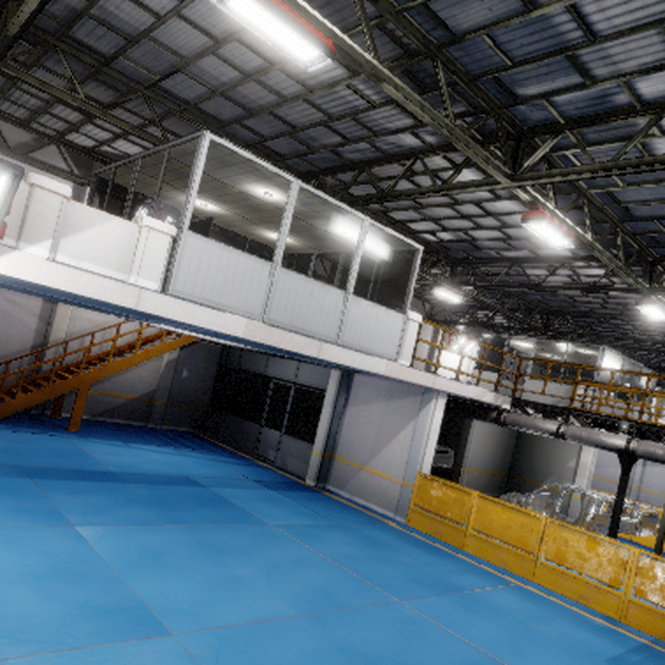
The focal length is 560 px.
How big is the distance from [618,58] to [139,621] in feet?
34.1

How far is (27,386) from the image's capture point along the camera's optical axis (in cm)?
1920

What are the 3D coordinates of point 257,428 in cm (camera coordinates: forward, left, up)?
(2118, 269, -366)

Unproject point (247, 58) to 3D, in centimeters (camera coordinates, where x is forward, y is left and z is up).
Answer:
(1181, 160, 533)

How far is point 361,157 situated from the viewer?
14970mm

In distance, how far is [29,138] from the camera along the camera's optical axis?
1993 centimetres

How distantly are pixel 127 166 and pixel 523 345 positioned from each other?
1900 centimetres

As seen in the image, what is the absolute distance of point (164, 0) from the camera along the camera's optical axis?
35.1 ft

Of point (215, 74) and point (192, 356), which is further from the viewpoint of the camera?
point (192, 356)

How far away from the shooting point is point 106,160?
21340 mm

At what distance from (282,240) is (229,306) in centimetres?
179

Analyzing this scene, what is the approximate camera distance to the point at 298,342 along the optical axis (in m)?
12.1

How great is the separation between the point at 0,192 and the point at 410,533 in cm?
1118

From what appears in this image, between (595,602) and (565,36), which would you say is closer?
(565,36)

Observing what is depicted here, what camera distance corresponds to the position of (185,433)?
75.9ft

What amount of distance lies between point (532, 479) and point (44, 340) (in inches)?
784

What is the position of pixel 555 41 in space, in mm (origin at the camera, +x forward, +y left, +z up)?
(8664, -3435, 4405)

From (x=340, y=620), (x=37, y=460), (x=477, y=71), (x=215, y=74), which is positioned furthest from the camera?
(x=37, y=460)

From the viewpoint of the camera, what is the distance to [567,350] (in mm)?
24381

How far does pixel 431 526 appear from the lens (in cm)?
1433

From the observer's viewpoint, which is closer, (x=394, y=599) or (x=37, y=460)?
(x=394, y=599)

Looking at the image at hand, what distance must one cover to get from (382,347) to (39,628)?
9103 millimetres

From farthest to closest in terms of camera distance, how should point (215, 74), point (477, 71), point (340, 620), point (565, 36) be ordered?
point (215, 74) > point (477, 71) > point (565, 36) > point (340, 620)
